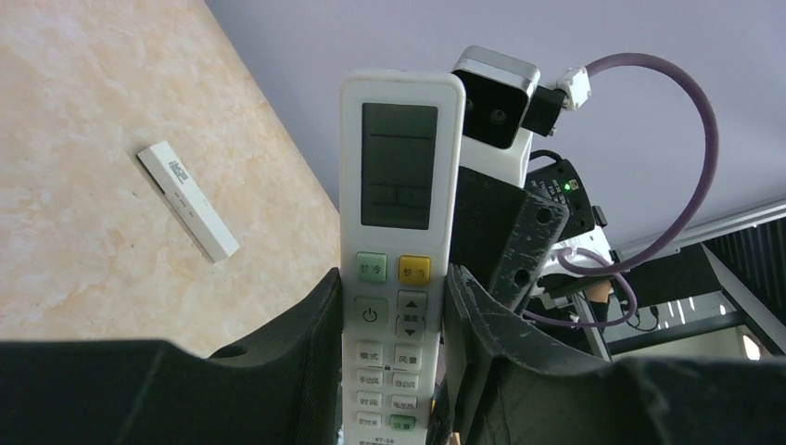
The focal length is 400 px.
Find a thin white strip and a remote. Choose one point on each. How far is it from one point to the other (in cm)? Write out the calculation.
Thin white strip: pixel (189, 199), depth ~ 46.3 cm
Remote: pixel (399, 168), depth ~ 11.9 cm
Gap across the image ~ 24.4 cm
Depth gap = 46.3 - 11.9 = 34.4 cm
Total distance = sqrt(gap across the image**2 + depth gap**2) = sqrt(24.4**2 + 34.4**2) = 42.2 cm
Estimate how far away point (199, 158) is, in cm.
53.5
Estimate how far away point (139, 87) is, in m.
0.485
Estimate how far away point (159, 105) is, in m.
0.506
